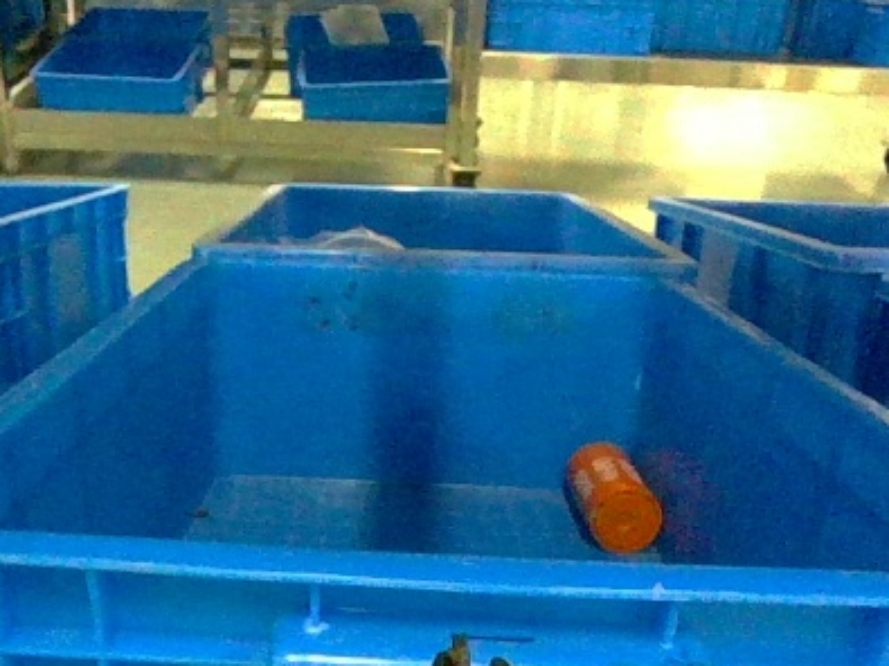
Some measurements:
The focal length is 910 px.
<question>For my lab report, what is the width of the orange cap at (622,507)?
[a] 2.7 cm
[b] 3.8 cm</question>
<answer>[b] 3.8 cm</answer>
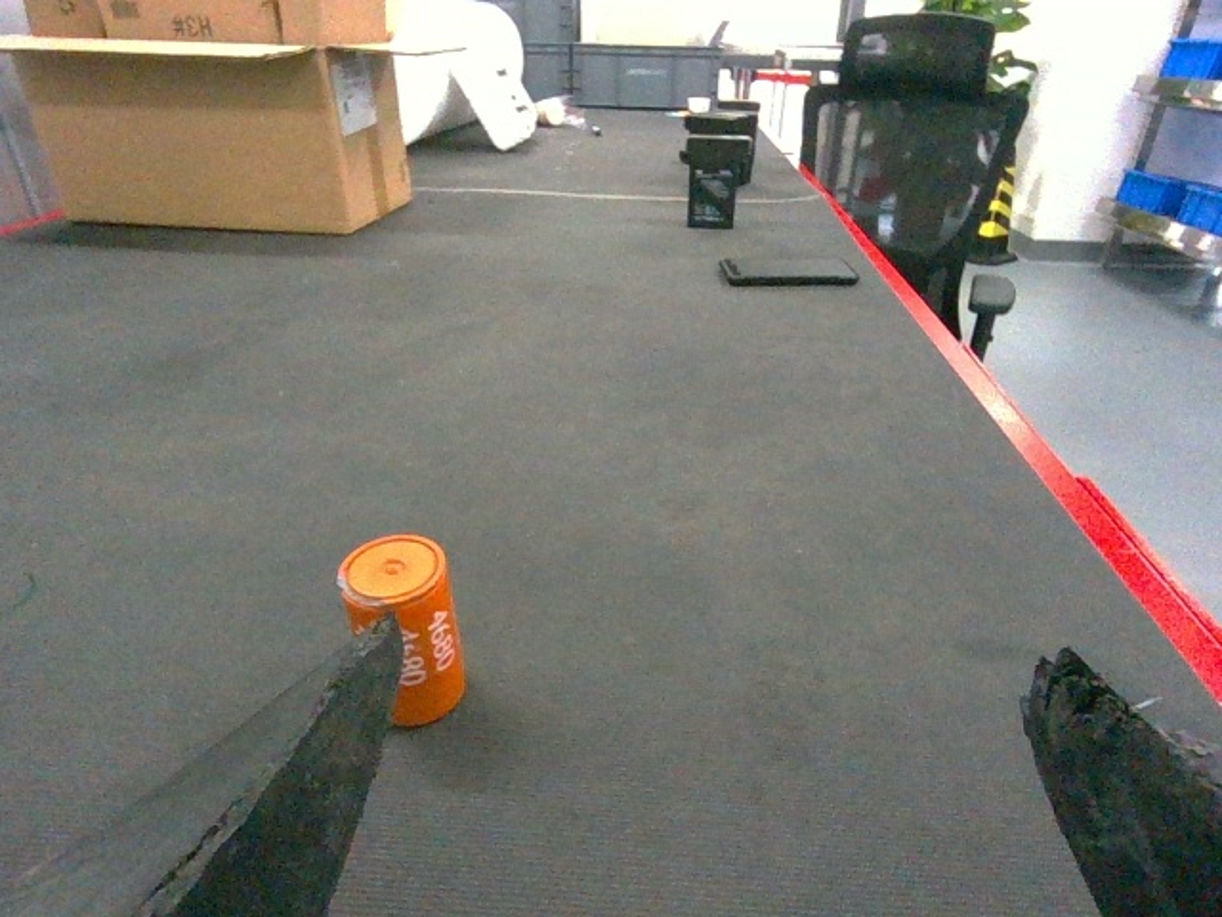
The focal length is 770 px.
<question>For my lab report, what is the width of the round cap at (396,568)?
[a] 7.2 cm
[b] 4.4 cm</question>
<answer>[b] 4.4 cm</answer>
